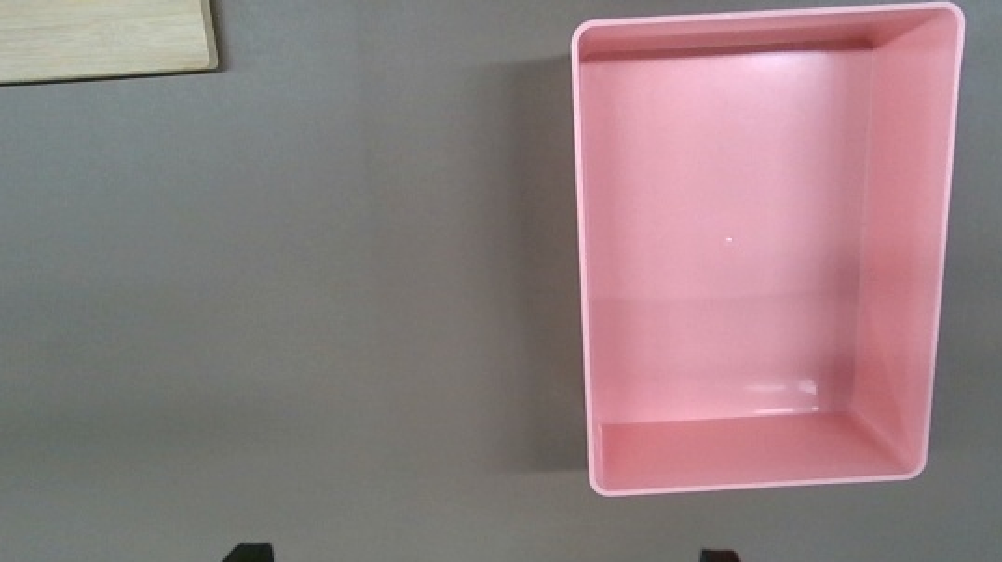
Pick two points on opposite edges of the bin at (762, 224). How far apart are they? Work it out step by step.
Actual size ≈ 25.8 cm
Edge pixels: (580, 257), (945, 242)
Apparent size = √((945 - 580)² + (257 - 242)²) = 365 px
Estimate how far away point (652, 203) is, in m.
0.56
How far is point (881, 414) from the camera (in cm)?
56.2
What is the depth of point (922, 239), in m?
0.49
